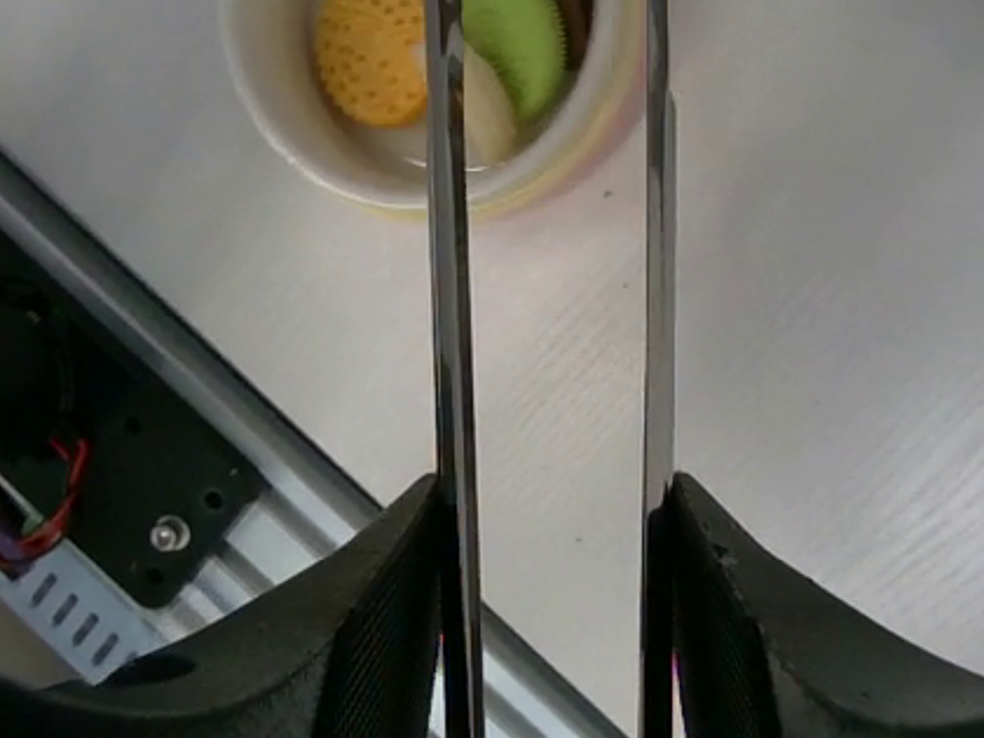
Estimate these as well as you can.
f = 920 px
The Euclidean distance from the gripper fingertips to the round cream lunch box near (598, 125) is one hundred twenty-five millimetres.
